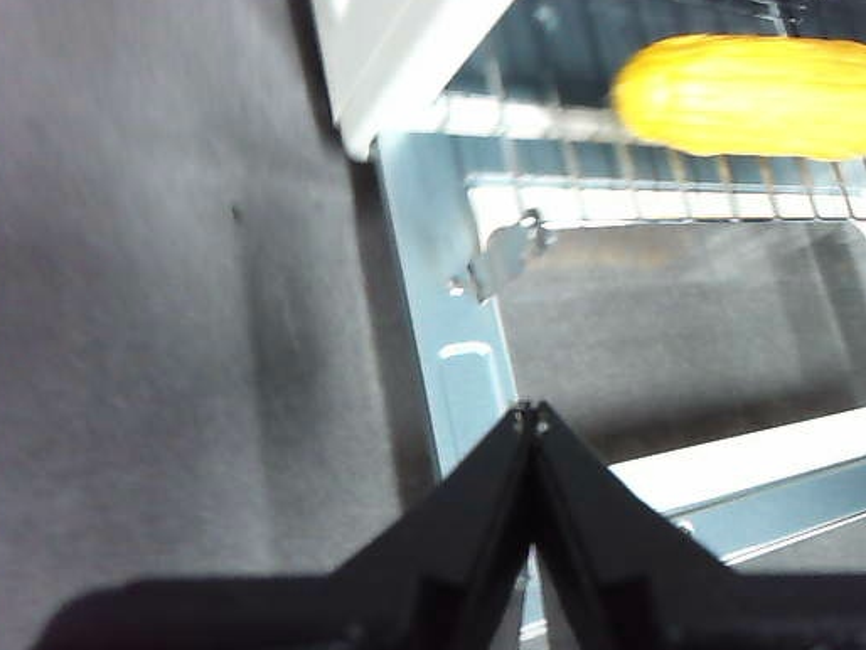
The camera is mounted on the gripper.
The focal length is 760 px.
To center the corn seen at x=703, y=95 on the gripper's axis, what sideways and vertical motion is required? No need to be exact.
right 6 centimeters, up 4 centimeters

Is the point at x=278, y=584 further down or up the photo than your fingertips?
down

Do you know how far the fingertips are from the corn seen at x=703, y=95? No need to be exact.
18 centimeters

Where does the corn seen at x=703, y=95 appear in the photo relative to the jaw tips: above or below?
above

